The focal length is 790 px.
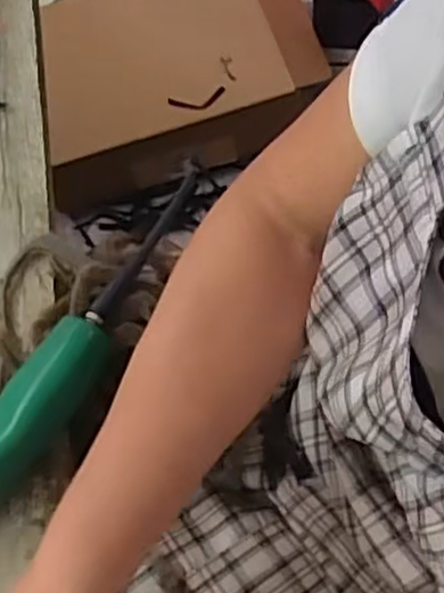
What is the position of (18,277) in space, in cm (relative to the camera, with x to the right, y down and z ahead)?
(-13.8, -1.3, 55.4)

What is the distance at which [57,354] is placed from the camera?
49.7cm

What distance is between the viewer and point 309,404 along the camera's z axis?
20.78 inches

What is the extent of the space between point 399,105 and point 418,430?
0.428 feet

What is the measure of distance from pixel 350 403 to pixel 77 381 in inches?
9.02

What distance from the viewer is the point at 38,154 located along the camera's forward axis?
1.922 feet

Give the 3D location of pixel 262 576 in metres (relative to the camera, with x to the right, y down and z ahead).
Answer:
(0.026, 0.177, 0.504)

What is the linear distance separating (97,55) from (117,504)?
0.870 m

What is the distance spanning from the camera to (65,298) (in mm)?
543

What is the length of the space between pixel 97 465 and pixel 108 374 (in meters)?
0.143

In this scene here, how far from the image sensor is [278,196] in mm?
382

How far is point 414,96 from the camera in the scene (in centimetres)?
30.3

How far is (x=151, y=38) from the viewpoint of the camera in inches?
44.51

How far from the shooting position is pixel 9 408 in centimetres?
48.6

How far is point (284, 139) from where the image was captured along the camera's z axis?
1.311ft

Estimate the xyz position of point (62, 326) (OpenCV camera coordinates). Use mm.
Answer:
(-101, 19, 512)

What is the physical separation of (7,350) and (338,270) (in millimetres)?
257

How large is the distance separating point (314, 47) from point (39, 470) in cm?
90.0

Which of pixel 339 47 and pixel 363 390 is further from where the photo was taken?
pixel 339 47

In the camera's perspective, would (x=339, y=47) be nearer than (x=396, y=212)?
No

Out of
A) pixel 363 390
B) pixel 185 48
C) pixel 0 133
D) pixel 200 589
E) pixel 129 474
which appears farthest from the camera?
pixel 185 48

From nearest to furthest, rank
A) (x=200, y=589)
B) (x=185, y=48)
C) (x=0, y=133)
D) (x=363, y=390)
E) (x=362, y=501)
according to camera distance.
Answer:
(x=363, y=390) → (x=362, y=501) → (x=200, y=589) → (x=0, y=133) → (x=185, y=48)

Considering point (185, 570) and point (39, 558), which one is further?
point (185, 570)
